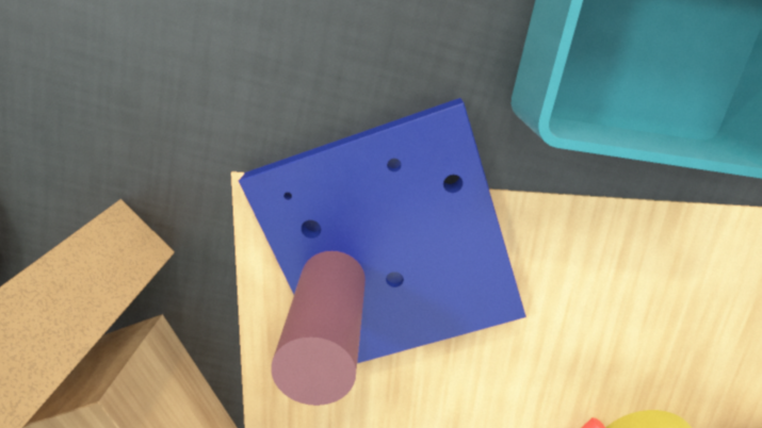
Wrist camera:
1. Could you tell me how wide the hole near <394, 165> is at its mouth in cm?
0.7
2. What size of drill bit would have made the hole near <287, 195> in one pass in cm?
0.4
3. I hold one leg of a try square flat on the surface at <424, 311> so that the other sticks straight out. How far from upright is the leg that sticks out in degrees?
0
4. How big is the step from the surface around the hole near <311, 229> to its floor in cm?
0.8
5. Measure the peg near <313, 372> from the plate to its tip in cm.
7.0
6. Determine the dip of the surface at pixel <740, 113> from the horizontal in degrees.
90
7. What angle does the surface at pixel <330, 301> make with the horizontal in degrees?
90
